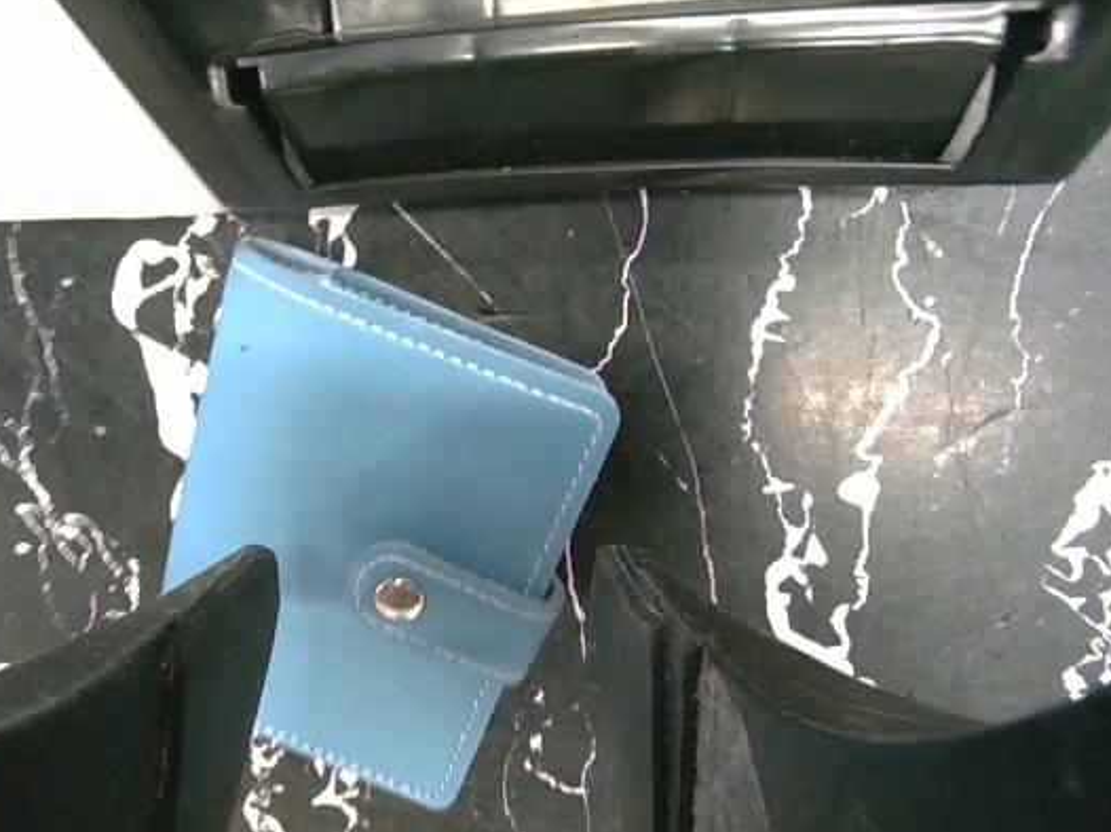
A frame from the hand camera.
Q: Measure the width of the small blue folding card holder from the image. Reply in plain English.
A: The real-world width of the small blue folding card holder is close to 7.9 cm.
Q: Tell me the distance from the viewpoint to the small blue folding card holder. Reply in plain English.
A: The small blue folding card holder has a depth from the camera of 15.2 cm.
